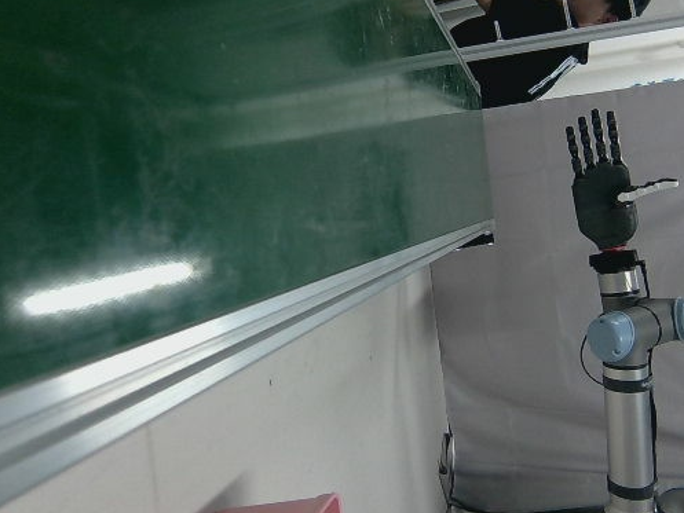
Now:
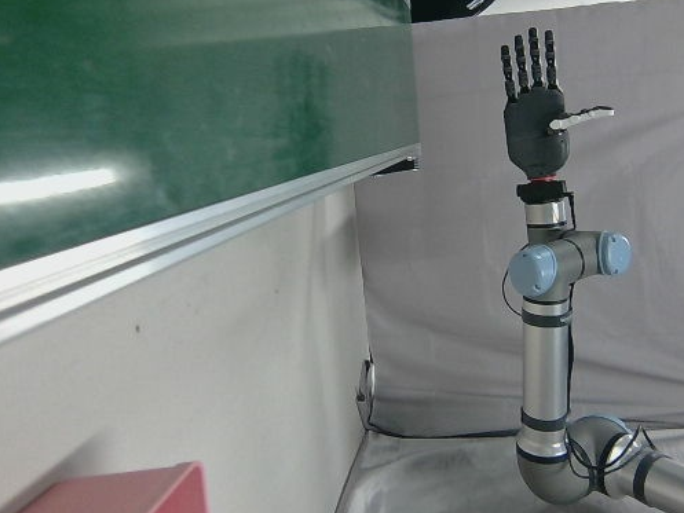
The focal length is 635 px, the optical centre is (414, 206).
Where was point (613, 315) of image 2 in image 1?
out of view
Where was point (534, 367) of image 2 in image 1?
[619, 433]
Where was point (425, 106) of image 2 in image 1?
[495, 185]
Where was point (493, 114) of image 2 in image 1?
[560, 190]
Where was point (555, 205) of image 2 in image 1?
[627, 274]
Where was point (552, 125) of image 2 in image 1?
[620, 198]
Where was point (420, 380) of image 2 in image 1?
[500, 454]
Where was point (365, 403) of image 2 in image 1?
[446, 477]
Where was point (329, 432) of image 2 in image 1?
[417, 502]
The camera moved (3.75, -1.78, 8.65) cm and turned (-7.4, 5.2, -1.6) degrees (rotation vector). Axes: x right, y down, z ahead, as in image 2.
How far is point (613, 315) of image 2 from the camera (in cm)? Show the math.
Same point in image 1: out of view, so can't triangulate
Depth ≈ 149.2 cm
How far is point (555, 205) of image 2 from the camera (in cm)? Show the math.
Same point in image 1: (627, 274)
Lens distortion: small
Corrected for the turn = (627, 274) rotated by (7.4, -5.2, 1.6) degrees = (563, 196)
Shift in y = 196 - 205 = -9 px, too small to triangulate
Depth ≈ 111.1 cm
